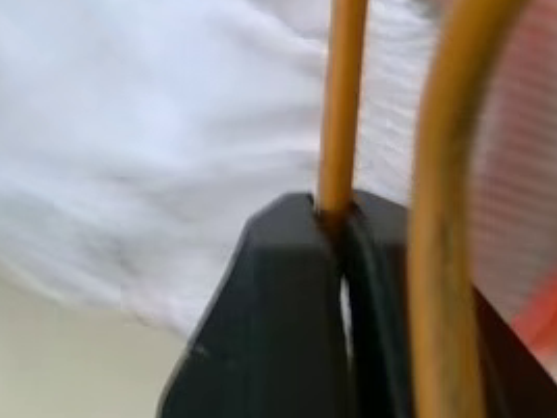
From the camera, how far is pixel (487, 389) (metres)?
That's 0.068m.

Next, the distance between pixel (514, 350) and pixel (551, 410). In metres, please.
Straight line: 0.006m.

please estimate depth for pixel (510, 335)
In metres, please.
Approximately 0.074m.

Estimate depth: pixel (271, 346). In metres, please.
About 0.067m from the camera.

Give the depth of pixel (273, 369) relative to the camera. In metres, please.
It's roughly 0.065m from the lens.

